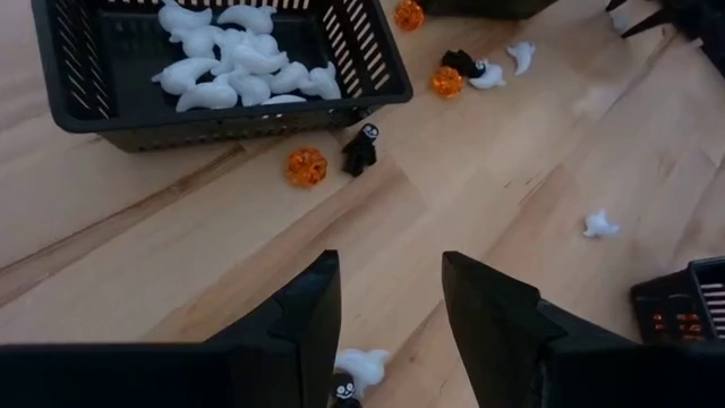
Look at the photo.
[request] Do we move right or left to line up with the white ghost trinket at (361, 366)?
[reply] Left.
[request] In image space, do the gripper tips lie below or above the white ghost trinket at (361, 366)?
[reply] Above.
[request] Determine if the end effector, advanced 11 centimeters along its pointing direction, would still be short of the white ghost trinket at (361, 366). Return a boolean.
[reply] False
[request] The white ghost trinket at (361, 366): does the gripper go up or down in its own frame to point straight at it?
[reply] Down.
